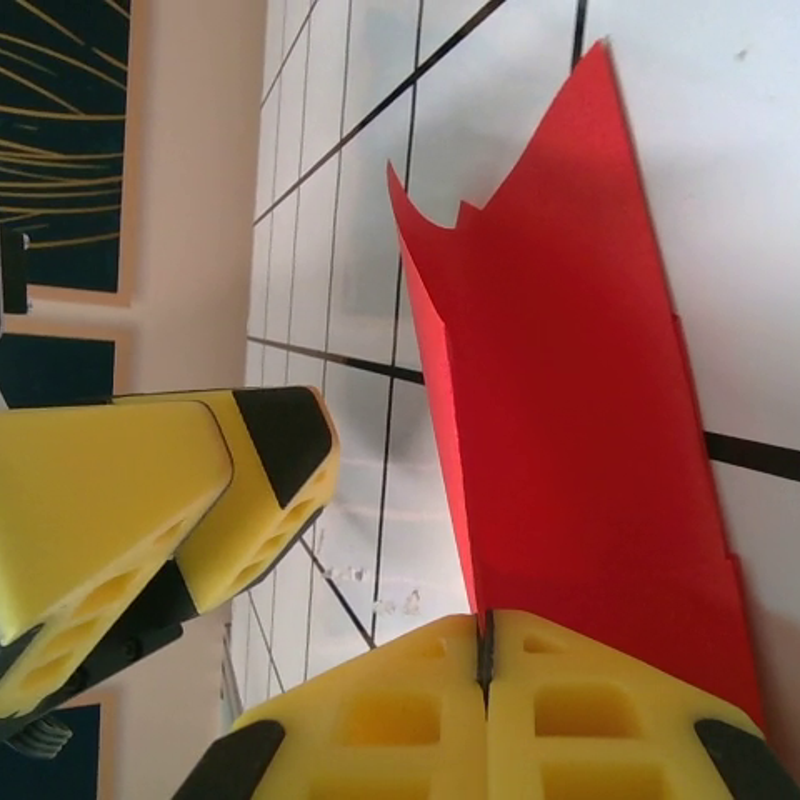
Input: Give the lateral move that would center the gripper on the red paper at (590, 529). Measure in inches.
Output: 0.7 inches to the right
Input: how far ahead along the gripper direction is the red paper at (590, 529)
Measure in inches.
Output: around 1.1 inches
